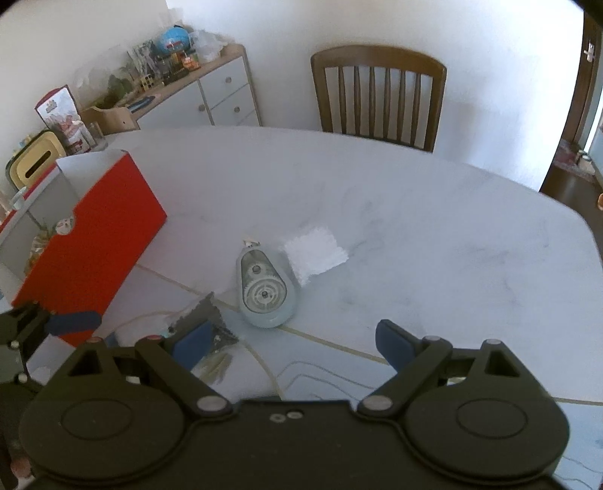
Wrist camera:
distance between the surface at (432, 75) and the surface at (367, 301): 32.0in
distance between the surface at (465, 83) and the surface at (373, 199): 32.5in
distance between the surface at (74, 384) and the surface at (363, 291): 8.7in
